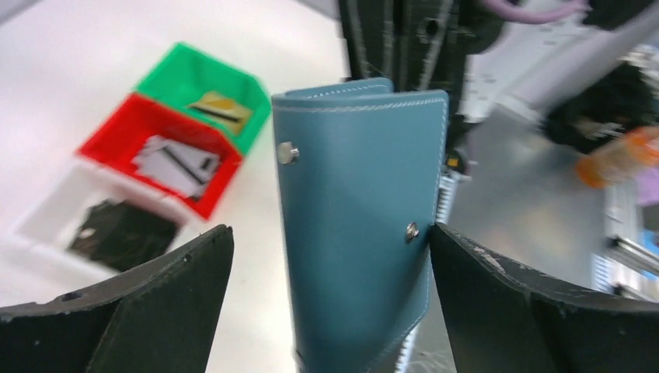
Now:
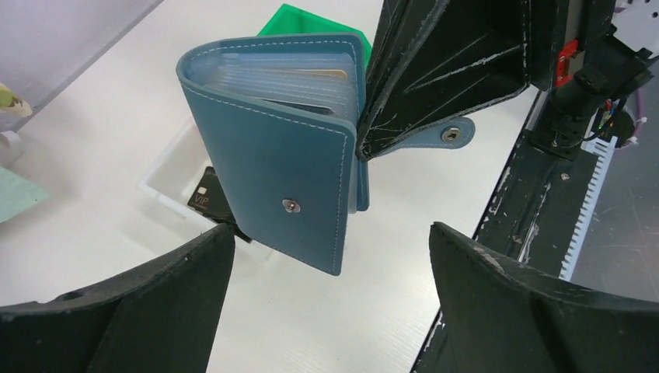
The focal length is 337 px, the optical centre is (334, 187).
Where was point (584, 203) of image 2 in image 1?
hidden
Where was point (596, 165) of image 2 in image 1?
[442, 197]
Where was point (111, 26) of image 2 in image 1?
out of view
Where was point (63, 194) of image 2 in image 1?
out of view
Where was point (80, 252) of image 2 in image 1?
out of view
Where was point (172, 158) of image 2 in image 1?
[50, 202]
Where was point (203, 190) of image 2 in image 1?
[89, 232]
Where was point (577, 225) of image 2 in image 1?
hidden
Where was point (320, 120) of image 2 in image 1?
moved
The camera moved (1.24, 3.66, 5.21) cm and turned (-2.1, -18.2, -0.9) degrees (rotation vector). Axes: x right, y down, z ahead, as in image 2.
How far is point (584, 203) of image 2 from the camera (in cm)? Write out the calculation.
In image 1: hidden, so can't triangulate
Depth ~ 47.5 cm
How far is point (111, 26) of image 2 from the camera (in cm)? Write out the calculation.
In image 1: out of view, so can't triangulate
Depth ~ 61.7 cm
